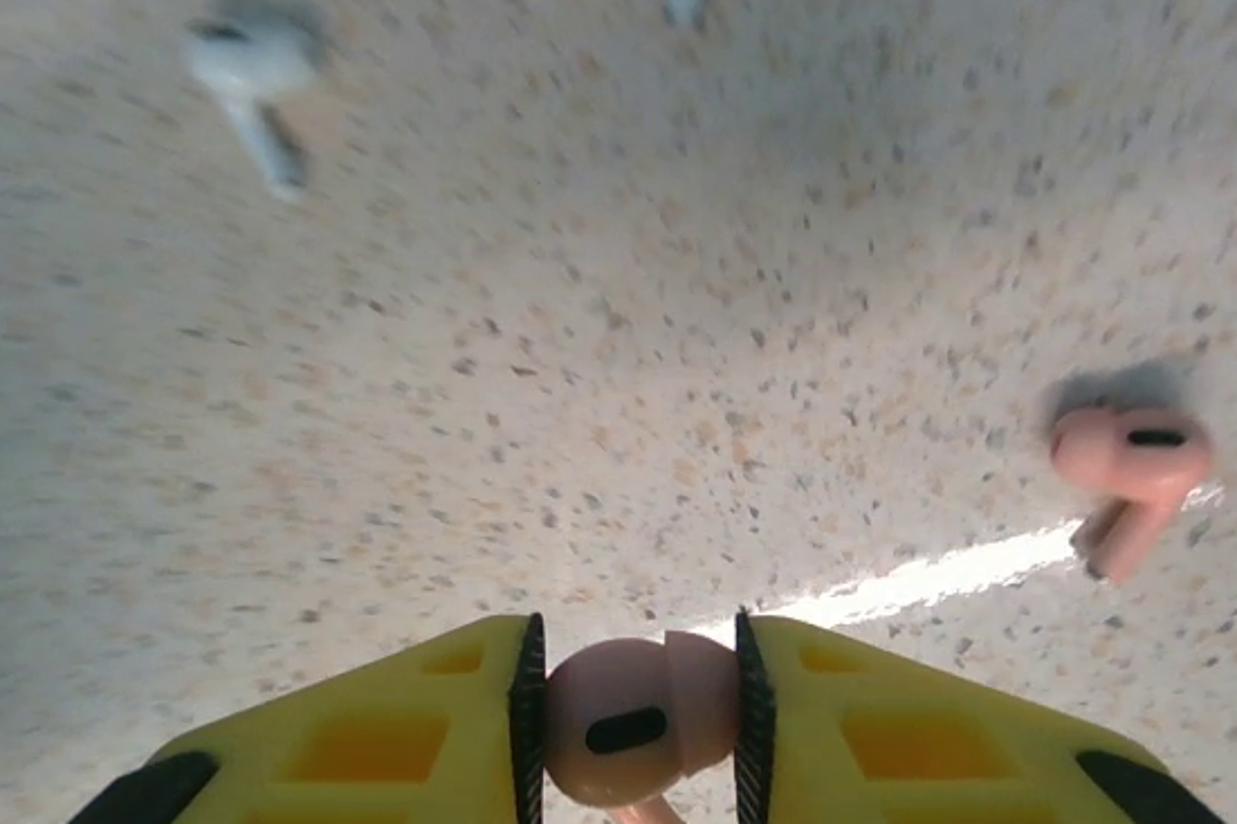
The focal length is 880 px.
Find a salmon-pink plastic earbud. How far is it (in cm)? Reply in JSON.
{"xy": [640, 715], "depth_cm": 8.0}
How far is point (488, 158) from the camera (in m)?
0.16
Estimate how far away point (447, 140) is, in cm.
16.3
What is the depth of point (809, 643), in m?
0.08
